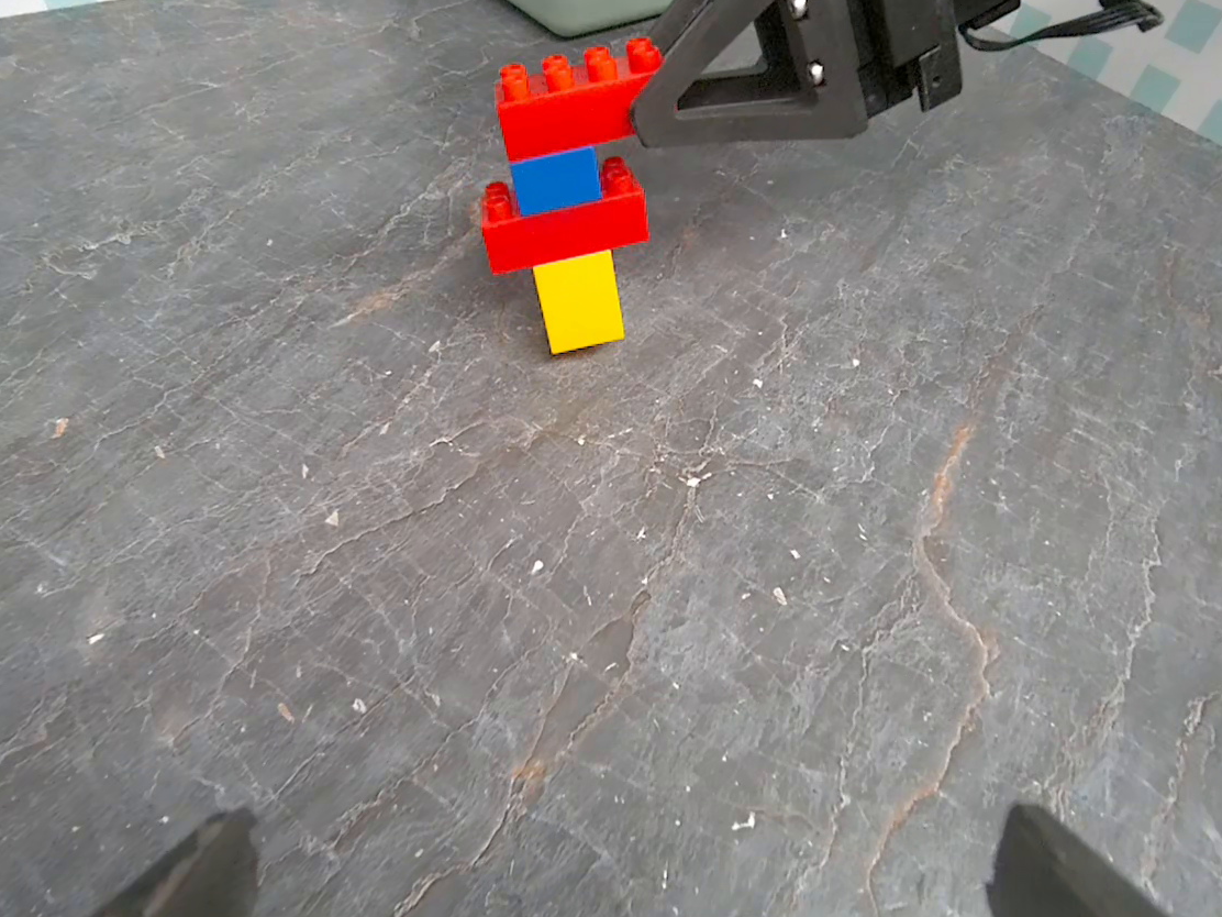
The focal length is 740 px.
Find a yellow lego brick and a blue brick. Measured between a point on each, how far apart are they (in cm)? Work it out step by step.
Yellow lego brick: pixel (579, 299), depth: about 31.5 cm
Blue brick: pixel (557, 181), depth: about 28.5 cm
Gap in the image plane: about 3.8 cm
Depth gap = 31.5 - 28.5 = 3.0 cm
Distance = sqrt(gap in the image plane^2 + depth gap^2) = sqrt(3.8^2 + 3.0^2) = 4.8 cm
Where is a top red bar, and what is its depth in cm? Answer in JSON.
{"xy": [563, 110], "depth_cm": 26.7}
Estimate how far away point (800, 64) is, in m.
0.254
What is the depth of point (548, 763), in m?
0.222
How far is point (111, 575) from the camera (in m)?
0.246
